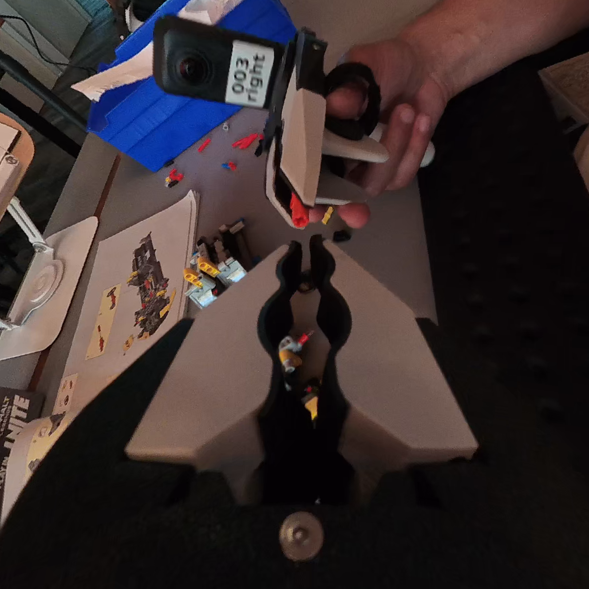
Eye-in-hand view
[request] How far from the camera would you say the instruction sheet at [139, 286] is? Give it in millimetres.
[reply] 446
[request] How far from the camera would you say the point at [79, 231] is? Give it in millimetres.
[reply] 595
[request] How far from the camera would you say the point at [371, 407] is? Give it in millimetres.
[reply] 72
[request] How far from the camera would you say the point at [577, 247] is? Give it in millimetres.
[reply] 202
